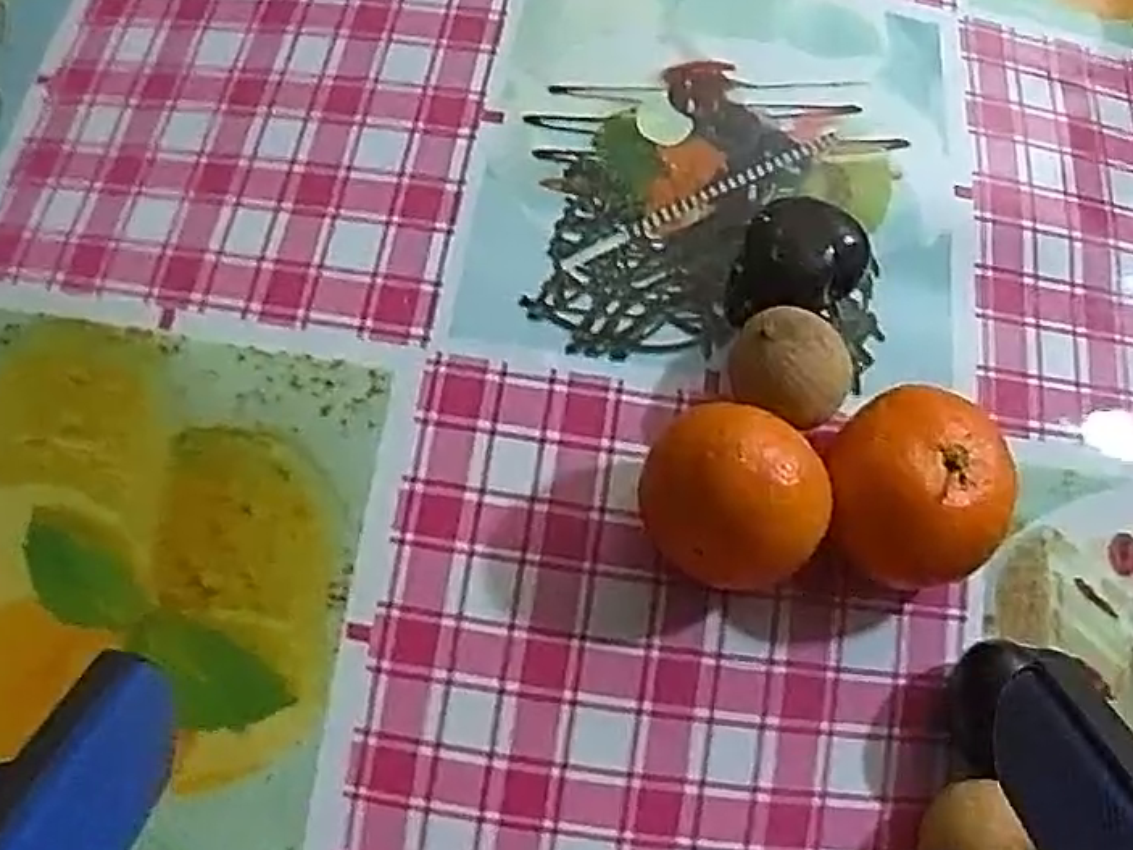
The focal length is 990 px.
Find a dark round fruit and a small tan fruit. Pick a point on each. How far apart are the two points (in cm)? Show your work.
Dark round fruit: at (805, 255), depth: about 20.3 cm
Small tan fruit: at (787, 363), depth: about 19.2 cm
Gap across the image: about 2.4 cm
Depth gap = 20.3 - 19.2 = 1.1 cm
Total distance = sqrt(gap across the image^2 + depth gap^2) = sqrt(2.4^2 + 1.1^2) = 2.6 cm
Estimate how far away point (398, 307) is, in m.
0.217
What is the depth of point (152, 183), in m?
0.227
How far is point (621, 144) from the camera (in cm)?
23.5
